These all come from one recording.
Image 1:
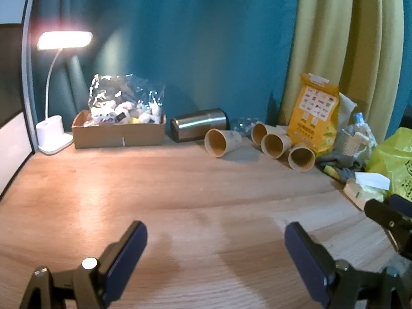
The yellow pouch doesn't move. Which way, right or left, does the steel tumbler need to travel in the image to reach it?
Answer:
right
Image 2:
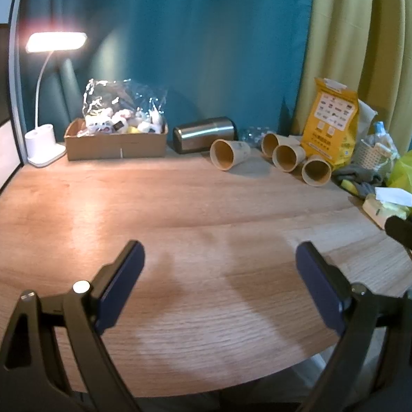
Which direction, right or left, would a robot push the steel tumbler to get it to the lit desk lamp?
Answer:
left
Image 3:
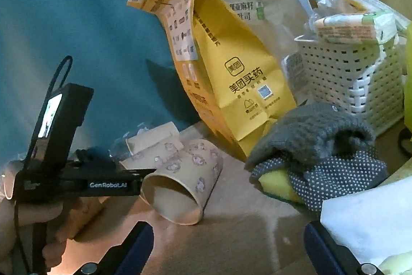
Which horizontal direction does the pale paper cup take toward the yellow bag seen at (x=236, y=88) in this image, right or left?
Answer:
right
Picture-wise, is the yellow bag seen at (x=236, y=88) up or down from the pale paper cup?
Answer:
up
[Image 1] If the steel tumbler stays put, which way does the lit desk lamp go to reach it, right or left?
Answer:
right
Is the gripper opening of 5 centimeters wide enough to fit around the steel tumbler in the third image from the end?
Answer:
no
